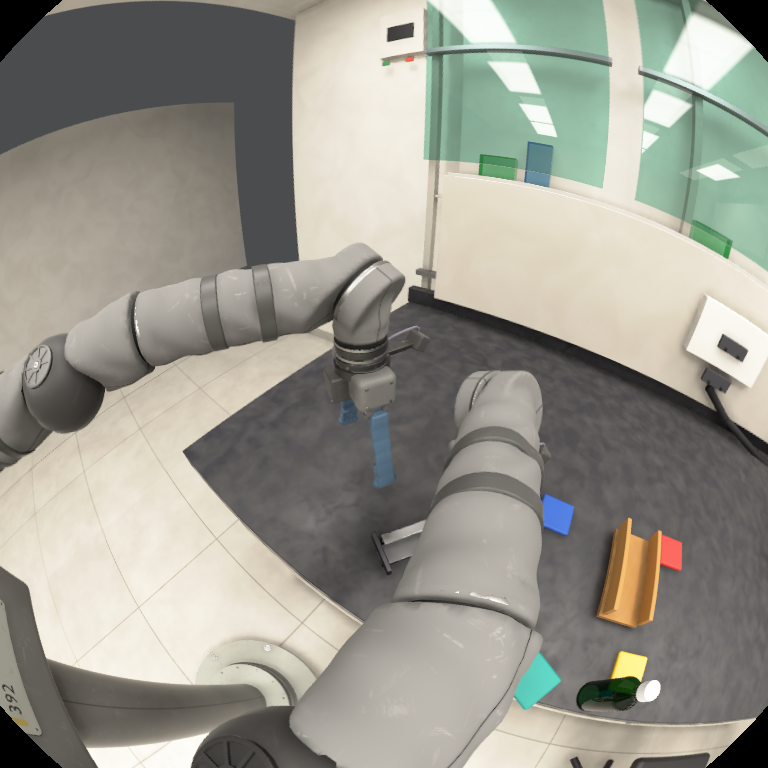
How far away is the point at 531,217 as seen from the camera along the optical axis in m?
0.728

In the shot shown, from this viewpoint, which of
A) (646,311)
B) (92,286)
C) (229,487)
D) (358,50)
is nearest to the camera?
(229,487)

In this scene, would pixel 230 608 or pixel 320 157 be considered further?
pixel 320 157

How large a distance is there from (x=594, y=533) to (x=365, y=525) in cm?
42.5

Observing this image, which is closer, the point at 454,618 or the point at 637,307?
the point at 454,618

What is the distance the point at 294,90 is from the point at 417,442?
8.616 ft

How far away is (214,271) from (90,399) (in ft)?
17.915

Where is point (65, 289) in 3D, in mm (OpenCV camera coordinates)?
(-4416, -1310, 2342)

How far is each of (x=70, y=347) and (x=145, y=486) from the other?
1812 millimetres

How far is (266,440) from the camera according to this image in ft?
1.966

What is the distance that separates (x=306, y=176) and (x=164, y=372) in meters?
2.109

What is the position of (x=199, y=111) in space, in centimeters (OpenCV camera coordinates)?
(-291.4, -430.4, 271.1)

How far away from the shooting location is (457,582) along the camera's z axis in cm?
10.3

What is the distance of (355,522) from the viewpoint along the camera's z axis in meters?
0.463

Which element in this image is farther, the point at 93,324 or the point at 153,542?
the point at 153,542

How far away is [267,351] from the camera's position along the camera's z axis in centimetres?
255.5

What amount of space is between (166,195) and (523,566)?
5.409 m

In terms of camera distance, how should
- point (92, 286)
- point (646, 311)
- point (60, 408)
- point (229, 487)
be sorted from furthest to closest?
point (92, 286)
point (646, 311)
point (229, 487)
point (60, 408)

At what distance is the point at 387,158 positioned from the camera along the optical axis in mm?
1498

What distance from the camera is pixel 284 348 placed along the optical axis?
259.5 cm

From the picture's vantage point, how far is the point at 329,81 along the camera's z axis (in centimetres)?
131.0

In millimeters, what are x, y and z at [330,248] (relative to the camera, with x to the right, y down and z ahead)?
(-411, -1040, 2135)

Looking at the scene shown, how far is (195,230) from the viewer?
12.582 feet
